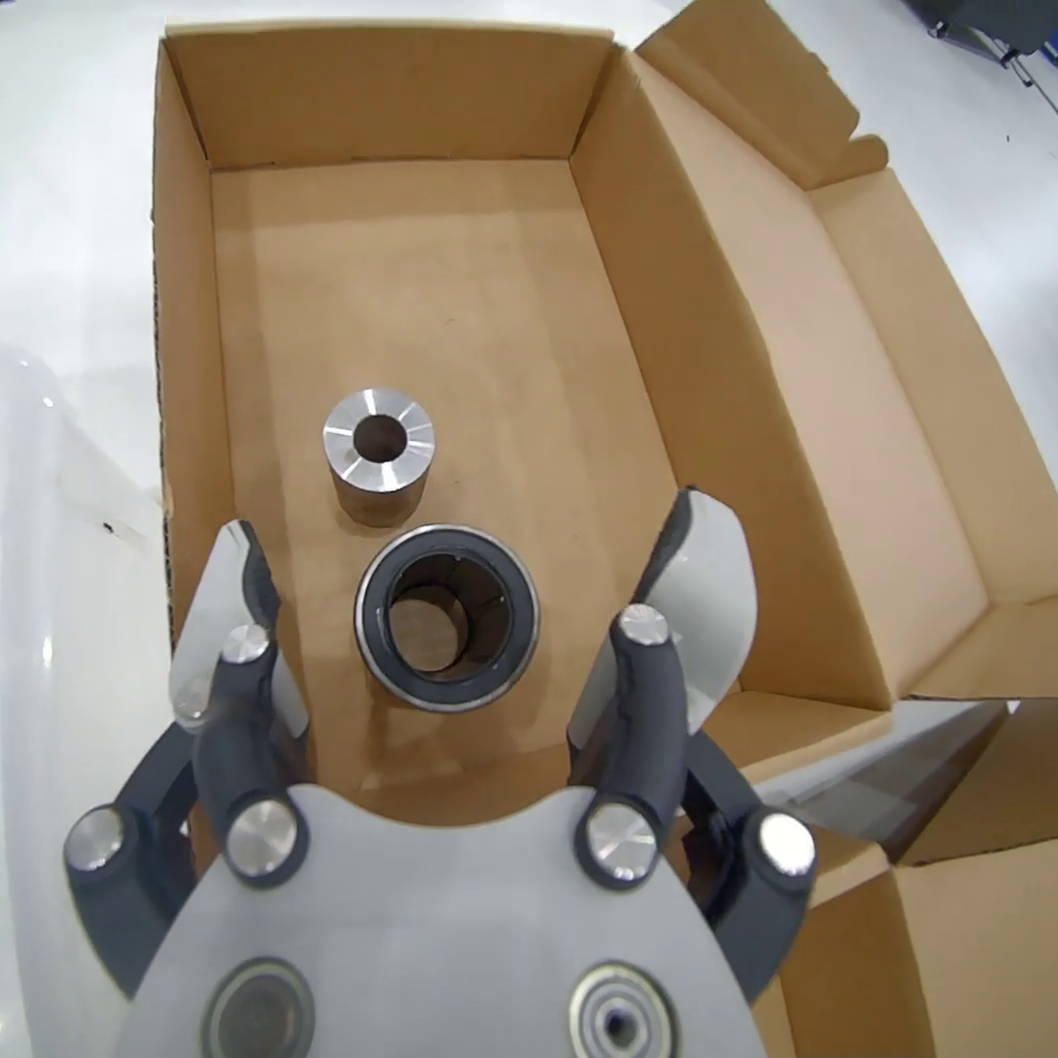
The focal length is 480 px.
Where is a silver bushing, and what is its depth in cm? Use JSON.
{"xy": [380, 471], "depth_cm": 15.7}
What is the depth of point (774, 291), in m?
0.197
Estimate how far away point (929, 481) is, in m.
0.260
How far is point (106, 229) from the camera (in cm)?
22.8
